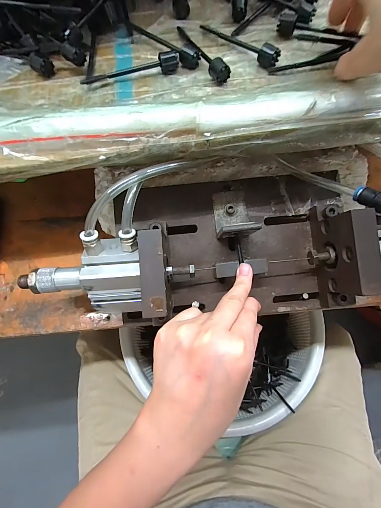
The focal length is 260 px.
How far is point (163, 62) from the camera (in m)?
0.222
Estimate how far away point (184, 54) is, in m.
0.236
